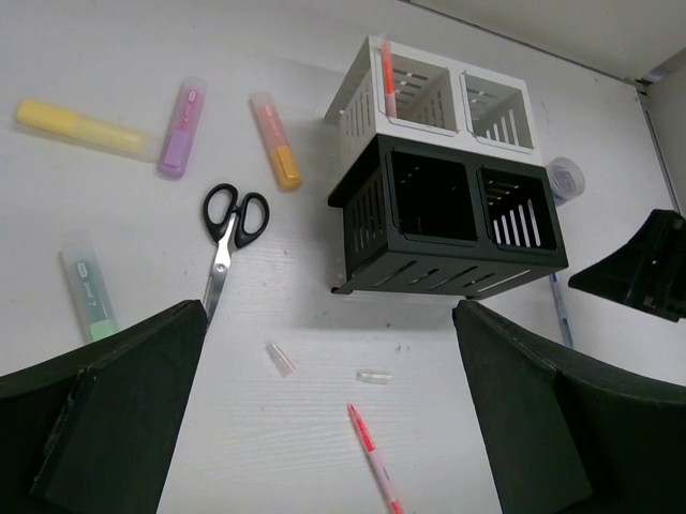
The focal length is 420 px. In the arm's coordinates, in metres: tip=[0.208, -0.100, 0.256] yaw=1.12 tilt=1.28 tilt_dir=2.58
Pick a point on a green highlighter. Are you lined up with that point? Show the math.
Green highlighter: at (81, 268)
Going straight down, the gripper lands at: (239, 378)
Gap right in the picture ≈ -0.136 m
Gap up in the picture ≈ 0.082 m
Picture right, in the arm's axes = (cos(yaw), sin(yaw)) = (cos(1.12), sin(1.12)) = (0.436, 0.900)
Picture up, in the arm's axes = (-sin(yaw), cos(yaw)) = (-0.900, 0.436)
Move = gap right * picture right + gap up * picture up = -0.136 * (0.436, 0.900) + 0.082 * (-0.900, 0.436) = (-0.133, -0.087) m
Target = tip + move = (0.208, -0.100) + (-0.133, -0.087) = (0.075, -0.187) m
Length of the move = sqrt((-0.133)^2 + (-0.087)^2) = 0.159 m
Lined up (within 0.02 m)? 0.159 >= 0.02, so no
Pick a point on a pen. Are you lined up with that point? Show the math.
Pen: at (370, 449)
Going straight down, the gripper lands at: (239, 378)
Gap right in the picture ≈ 0.124 m
Gap up in the picture ≈ -0.060 m
Picture right, in the arm's axes = (cos(yaw), sin(yaw)) = (cos(1.12), sin(1.12)) = (0.436, 0.900)
Picture up, in the arm's axes = (-sin(yaw), cos(yaw)) = (-0.900, 0.436)
Move = gap right * picture right + gap up * picture up = 0.124 * (0.436, 0.900) + (-0.060) * (-0.900, 0.436) = (0.108, 0.085) m
Target = tip + move = (0.208, -0.100) + (0.108, 0.085) = (0.316, -0.015) m
Length of the move = sqrt(0.108^2 + 0.085^2) = 0.137 m
Lined up (within 0.02 m)? 0.137 >= 0.02, so no
